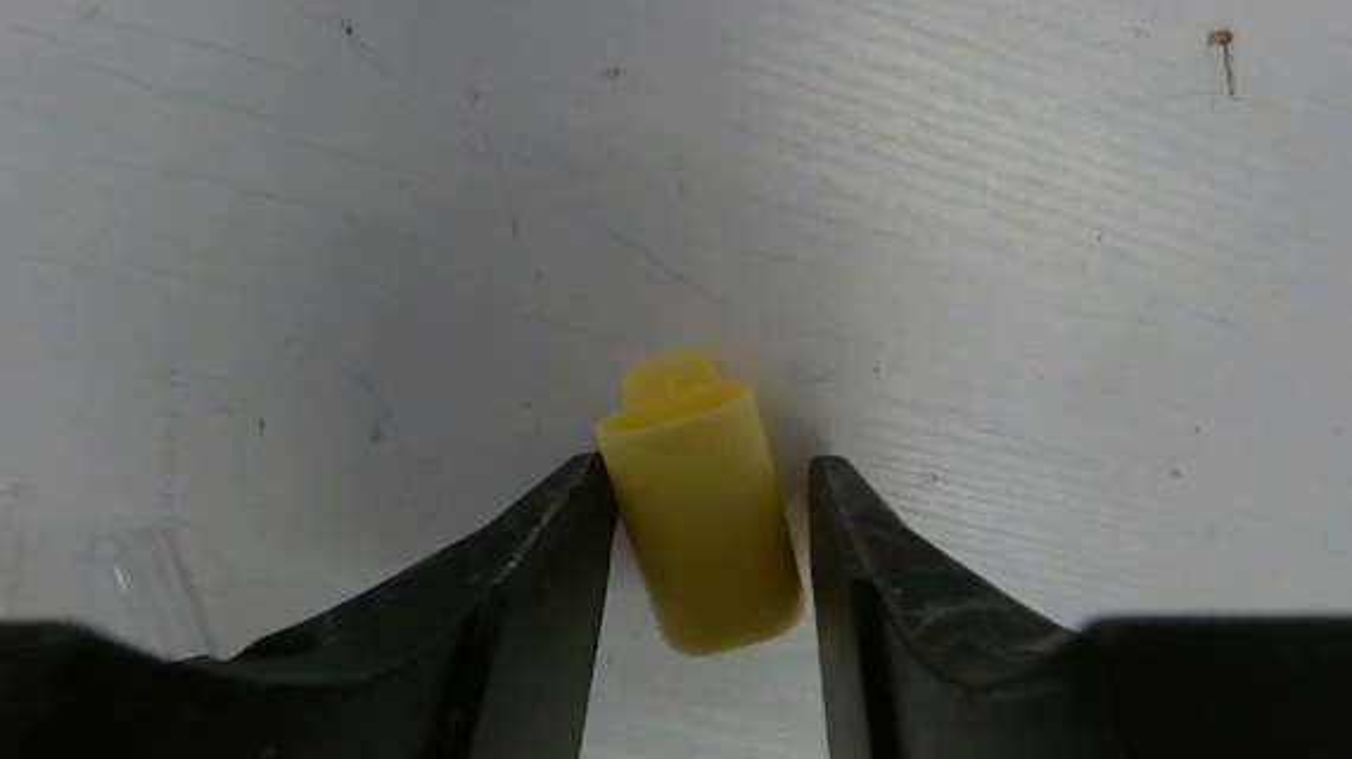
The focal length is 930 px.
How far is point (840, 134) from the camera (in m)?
0.137
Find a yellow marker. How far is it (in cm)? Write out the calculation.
Location: (689, 454)
Opposite edges: (657, 359), (746, 644)
Span in the image = sqrt((746 - 657)^2 + (644 - 359)^2) = 299 px
Physical span: about 4.6 cm
Distance = focal length * physical span / span in the image = 930 * 4.6 / 299 = 14.3 cm
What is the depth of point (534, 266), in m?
0.141
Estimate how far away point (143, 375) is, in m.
0.144
